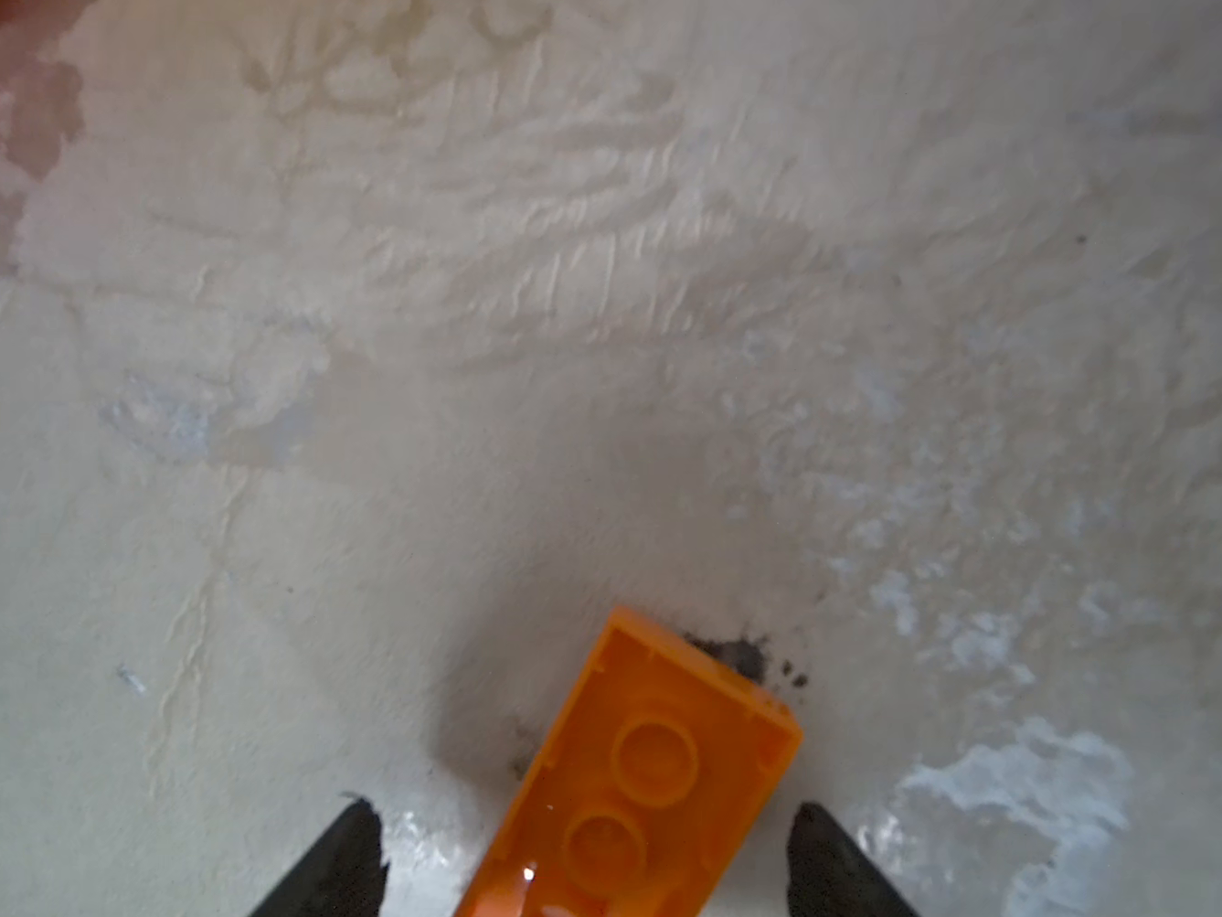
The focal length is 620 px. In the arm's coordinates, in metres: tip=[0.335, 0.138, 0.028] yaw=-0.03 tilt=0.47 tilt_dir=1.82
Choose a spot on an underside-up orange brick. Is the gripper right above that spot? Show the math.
Underside-up orange brick: pixel (653, 750)
Spot straight below the gripper: (588, 857)
Error right in the picture ≈ 0.011 m
Error up in the picture ≈ 0.015 m
Picture right, in the arm's axes = (cos(yaw), sin(yaw)) = (cos(-0.03), sin(-0.03)) = (1.000, -0.030)
Picture up, in the arm's axes = (-sin(yaw), cos(yaw)) = (0.030, 1.000)
Move = error right · picture right + error up · picture up = 0.011 · (1.000, -0.030) + 0.015 · (0.030, 1.000) = (0.011, 0.015) m
Target = tip + move = (0.335, 0.138) + (0.011, 0.015) = (0.346, 0.153) m
Length of the move = √(0.011² + 0.015²) = 0.019 m
Lined up (within 0.02 m)? 0.019 < 0.02, so yes
